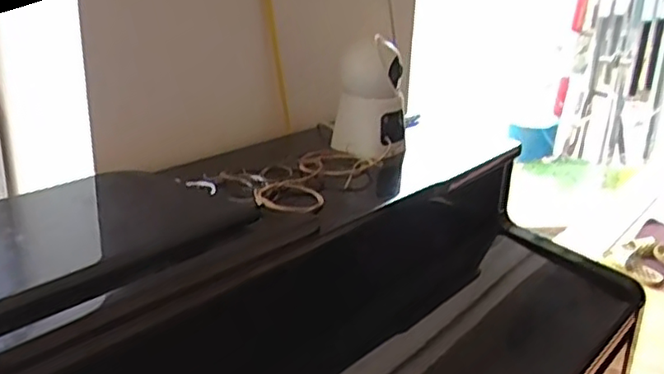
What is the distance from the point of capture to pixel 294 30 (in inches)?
36.04

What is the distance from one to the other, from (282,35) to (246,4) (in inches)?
6.17

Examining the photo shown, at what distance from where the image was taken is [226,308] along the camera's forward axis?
46.24 inches

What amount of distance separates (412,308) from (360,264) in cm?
10.7

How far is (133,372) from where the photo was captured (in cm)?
118.1

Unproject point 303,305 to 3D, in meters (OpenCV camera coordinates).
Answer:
(-0.049, 0.204, 1.126)

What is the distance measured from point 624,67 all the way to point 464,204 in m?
1.553

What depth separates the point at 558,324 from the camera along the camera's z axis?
33.43 inches

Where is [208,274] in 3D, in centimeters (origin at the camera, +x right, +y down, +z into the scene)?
(-11.0, 7.8, 57.8)

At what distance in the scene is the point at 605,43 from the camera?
2240mm

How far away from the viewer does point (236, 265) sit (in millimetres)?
572

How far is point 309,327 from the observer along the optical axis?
1136 millimetres

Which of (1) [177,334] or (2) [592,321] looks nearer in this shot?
(2) [592,321]

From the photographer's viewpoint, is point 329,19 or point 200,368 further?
point 200,368

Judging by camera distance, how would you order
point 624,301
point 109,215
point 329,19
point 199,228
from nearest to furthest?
point 199,228 < point 109,215 < point 624,301 < point 329,19

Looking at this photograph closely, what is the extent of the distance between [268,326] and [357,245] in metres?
0.248

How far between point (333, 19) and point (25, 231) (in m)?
0.474

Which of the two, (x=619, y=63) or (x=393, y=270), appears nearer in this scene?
(x=393, y=270)

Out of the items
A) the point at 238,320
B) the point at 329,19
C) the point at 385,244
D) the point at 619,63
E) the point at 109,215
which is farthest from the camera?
the point at 619,63

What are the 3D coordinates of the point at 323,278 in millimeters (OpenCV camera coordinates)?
(-14, 152, 1092)

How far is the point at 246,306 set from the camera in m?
1.162

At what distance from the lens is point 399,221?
97.2 cm

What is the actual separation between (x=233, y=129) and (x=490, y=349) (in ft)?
1.633
